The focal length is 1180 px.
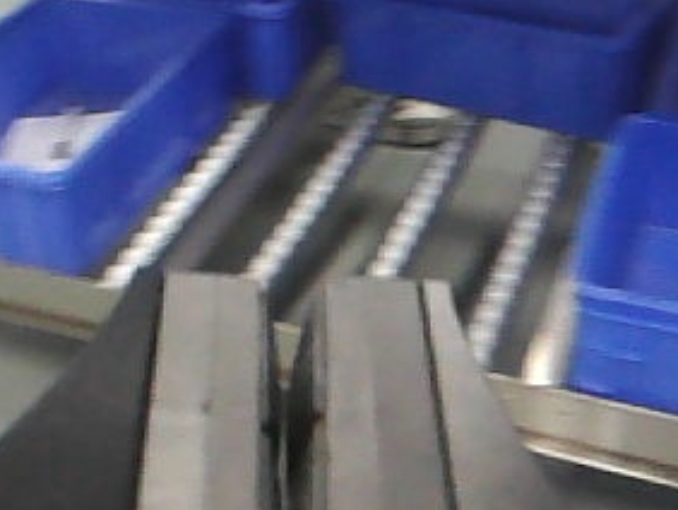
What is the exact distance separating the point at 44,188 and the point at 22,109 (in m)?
0.446

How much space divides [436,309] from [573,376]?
4.096 ft

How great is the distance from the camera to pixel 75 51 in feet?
6.089

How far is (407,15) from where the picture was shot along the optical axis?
1609 millimetres

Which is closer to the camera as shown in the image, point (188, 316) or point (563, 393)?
point (188, 316)

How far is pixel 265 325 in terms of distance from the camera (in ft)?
0.358

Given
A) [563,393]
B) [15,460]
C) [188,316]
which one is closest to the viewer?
[15,460]

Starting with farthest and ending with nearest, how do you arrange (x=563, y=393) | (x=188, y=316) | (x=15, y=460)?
(x=563, y=393)
(x=188, y=316)
(x=15, y=460)

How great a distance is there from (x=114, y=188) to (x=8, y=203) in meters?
0.136

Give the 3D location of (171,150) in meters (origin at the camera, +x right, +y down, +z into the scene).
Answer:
(-0.227, -0.142, 1.623)

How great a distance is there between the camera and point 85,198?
1.483m

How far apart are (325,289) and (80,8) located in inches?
69.42

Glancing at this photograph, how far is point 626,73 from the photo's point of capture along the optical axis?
1531mm

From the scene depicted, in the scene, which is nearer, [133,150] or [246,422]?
[246,422]

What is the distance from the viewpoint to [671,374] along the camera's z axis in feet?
4.077

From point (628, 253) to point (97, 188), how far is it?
2.135ft

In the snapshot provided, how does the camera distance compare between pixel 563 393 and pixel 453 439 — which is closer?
pixel 453 439

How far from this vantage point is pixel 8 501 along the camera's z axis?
8.3 cm

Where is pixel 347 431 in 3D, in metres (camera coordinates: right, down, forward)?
(0.001, 0.014, 0.098)

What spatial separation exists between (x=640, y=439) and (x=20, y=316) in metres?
0.820

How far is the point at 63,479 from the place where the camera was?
0.087 metres

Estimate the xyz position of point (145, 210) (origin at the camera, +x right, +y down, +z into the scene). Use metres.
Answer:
(-0.256, -0.058, 1.590)

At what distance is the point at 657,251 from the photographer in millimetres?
1453
